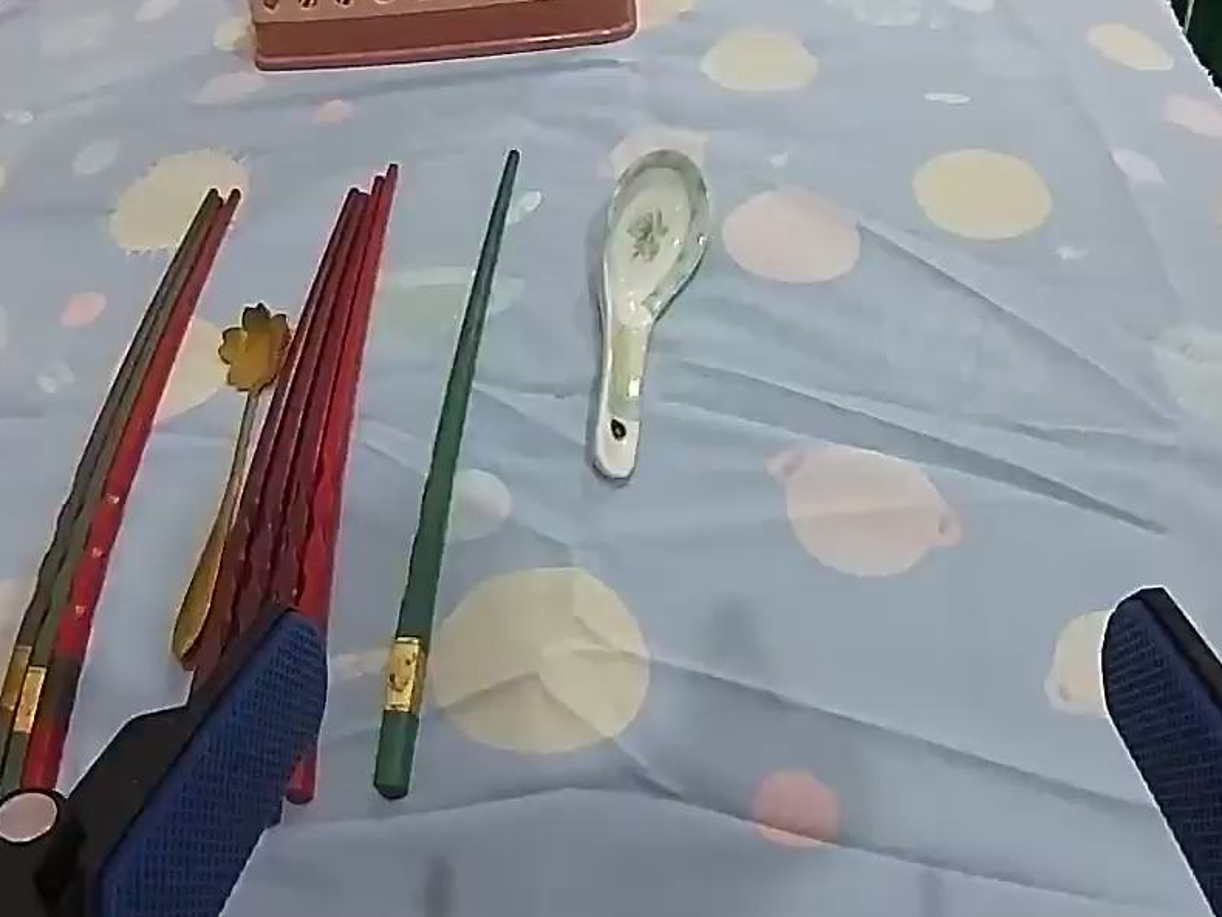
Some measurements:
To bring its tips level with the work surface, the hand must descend 3.9in.
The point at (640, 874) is 0.0in above the work surface.
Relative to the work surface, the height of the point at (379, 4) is 1.0in.
